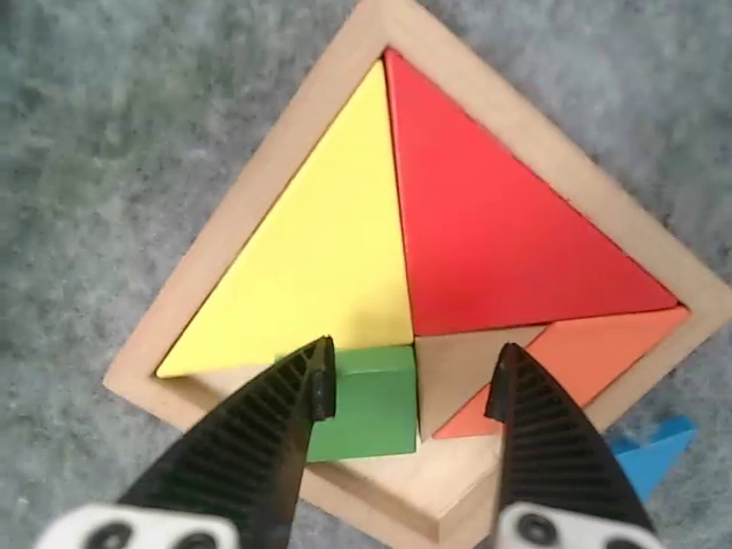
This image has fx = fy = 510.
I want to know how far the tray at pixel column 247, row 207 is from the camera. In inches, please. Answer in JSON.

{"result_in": 5.0}

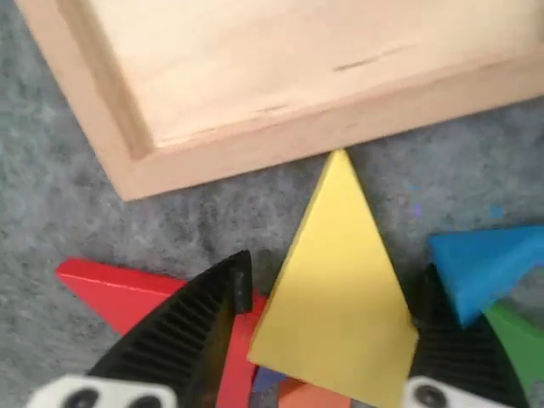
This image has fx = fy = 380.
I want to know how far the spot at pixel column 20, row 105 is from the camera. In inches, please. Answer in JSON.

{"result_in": 4.4}

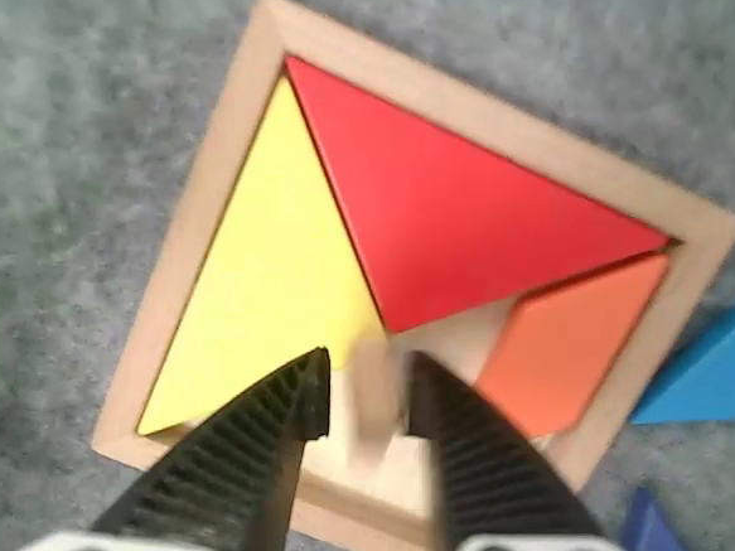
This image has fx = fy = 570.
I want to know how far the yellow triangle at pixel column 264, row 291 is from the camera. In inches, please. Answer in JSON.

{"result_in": 5.7}

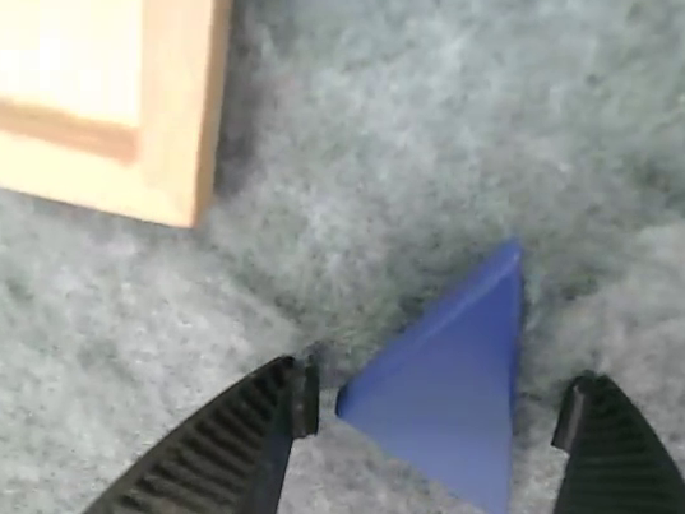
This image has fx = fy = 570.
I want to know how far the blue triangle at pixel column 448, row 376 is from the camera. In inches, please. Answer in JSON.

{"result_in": 4.4}

